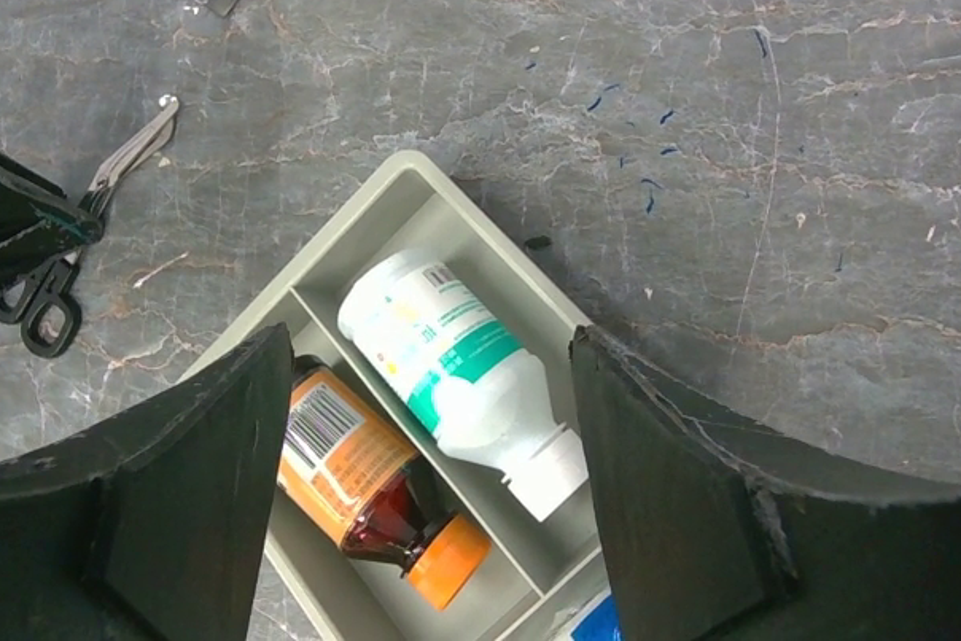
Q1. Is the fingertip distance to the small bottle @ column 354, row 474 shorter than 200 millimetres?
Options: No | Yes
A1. Yes

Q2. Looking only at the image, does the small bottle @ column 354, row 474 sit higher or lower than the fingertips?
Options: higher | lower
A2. lower

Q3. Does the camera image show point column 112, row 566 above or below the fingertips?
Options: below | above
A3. below

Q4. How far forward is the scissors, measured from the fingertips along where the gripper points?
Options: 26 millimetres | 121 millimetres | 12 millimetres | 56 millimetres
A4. 121 millimetres

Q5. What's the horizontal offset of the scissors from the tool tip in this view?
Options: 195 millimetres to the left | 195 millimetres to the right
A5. 195 millimetres to the left

